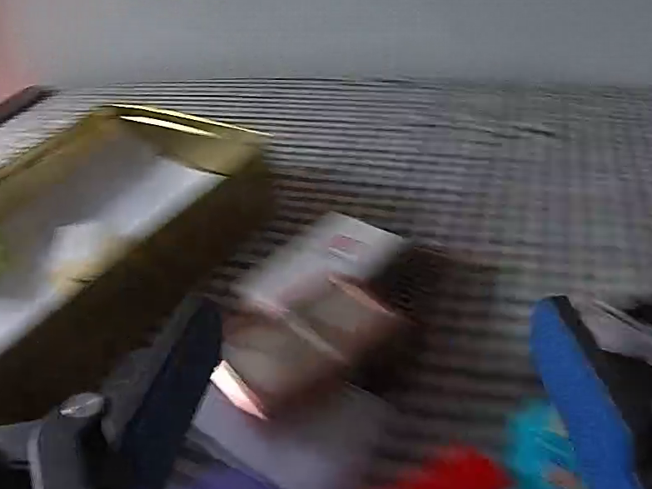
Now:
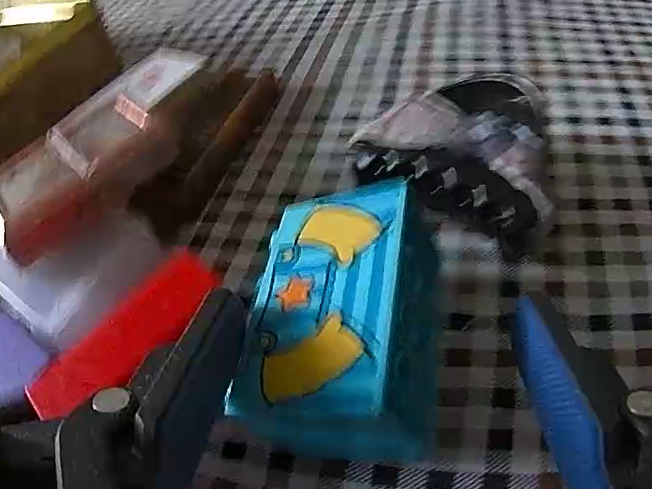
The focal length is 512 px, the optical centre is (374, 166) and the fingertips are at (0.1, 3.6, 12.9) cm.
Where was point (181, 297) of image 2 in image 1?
[478, 483]
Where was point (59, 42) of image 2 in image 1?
[224, 179]
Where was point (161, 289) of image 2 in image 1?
[452, 473]
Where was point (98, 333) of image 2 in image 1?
out of view
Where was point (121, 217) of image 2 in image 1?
[347, 388]
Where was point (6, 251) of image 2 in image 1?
[246, 417]
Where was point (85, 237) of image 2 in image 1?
[312, 405]
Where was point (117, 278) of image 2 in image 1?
[356, 447]
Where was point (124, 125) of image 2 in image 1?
[353, 305]
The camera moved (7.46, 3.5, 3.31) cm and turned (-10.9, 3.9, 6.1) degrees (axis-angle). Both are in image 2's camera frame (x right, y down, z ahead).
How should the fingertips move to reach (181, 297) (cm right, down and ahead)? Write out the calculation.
Match in image 1: (478, 483)
Lens distortion: too large to triangulate
Depth ≈ 12.4 cm
Right of the camera ≈ -5.1 cm
Down from the camera ≈ 3.4 cm
Offset = (right, down, depth) - fingertips = (-5.1, 3.4, 12.4) - (0.1, 3.6, 12.9) = (-5.2, -0.2, -0.5) cm
Between the fingers? no
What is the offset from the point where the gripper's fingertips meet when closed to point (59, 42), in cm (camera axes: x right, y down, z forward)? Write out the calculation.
Match in image 1: (224, 179)
Lens distortion: too large to triangulate
Depth ≈ 23.6 cm
Right of the camera ≈ -17.3 cm
Down from the camera ≈ -6.8 cm
Offset = (right, down, depth) - fingertips = (-17.3, -6.8, 23.6) - (0.1, 3.6, 12.9) = (-17.4, -10.4, 10.7) cm
Between the fingers? no
